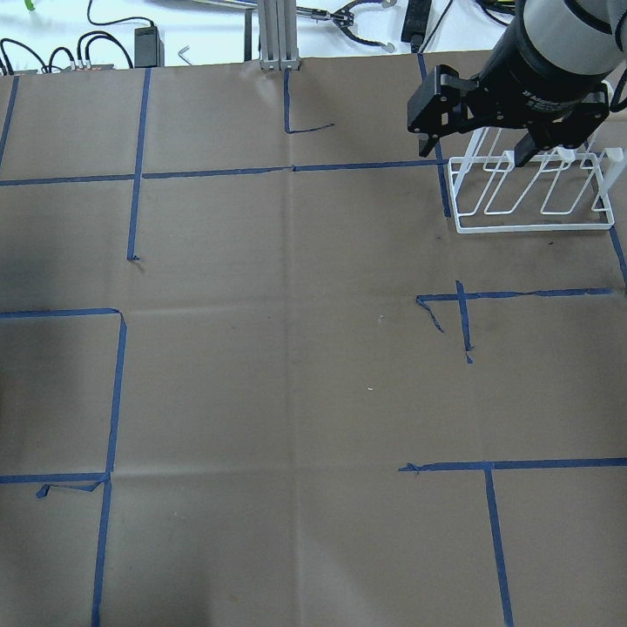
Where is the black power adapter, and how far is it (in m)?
(150, 50), 1.194 m
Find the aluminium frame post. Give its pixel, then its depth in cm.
(279, 28), 99.1 cm
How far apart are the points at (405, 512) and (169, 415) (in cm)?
33.3
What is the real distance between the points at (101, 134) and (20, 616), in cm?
73.5
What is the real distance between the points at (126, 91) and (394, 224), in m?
0.54
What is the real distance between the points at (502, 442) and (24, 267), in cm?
73.7
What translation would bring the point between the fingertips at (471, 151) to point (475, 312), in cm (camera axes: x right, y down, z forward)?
9.9, 15.0, 29.5
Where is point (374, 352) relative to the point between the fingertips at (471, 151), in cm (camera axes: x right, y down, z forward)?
-4.7, 20.6, 27.7
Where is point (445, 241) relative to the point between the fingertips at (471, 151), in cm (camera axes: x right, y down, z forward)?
7.1, 4.4, 34.3
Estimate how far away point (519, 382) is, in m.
0.82
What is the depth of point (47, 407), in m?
0.84
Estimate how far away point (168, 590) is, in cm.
73.8
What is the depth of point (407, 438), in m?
0.80
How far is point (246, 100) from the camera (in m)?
1.05
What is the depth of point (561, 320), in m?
0.85
